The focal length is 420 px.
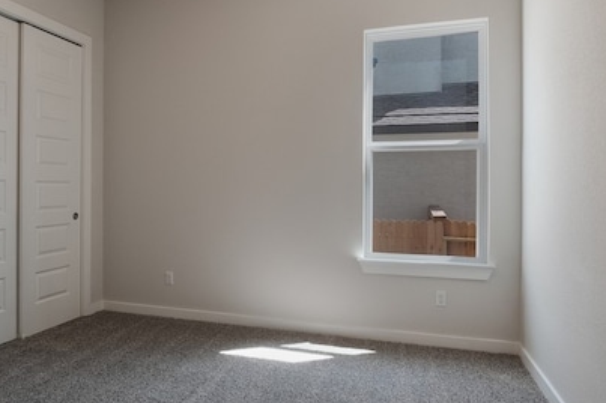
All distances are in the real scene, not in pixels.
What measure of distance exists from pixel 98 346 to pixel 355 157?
2.35 metres

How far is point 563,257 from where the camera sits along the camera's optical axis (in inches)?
87.8

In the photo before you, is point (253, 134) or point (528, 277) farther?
point (253, 134)

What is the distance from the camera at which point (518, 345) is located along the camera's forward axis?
121 inches

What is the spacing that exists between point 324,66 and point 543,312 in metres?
2.21

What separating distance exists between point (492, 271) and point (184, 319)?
97.8 inches

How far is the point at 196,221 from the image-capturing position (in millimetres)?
3634

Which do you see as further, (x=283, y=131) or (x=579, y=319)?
(x=283, y=131)

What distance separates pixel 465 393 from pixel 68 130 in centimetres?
349

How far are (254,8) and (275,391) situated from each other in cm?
286

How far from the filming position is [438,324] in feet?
10.5

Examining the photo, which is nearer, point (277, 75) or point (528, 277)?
point (528, 277)

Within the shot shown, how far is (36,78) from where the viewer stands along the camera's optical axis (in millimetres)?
3134

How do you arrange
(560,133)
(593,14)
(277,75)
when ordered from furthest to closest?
(277,75) > (560,133) > (593,14)

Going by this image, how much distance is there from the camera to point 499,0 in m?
3.03

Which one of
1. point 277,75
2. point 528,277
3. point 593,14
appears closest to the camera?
point 593,14

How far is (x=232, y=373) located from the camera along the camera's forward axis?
2630 millimetres

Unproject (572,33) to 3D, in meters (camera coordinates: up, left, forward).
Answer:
(0.79, -1.25, 2.08)

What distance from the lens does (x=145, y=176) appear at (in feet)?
12.3

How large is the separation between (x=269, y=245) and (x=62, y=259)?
1.77 metres

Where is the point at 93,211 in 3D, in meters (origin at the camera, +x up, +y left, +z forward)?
(-0.09, 1.93, 3.76)

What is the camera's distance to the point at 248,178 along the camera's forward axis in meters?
3.50

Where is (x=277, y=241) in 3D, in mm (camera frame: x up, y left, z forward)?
(-321, 223, 3465)
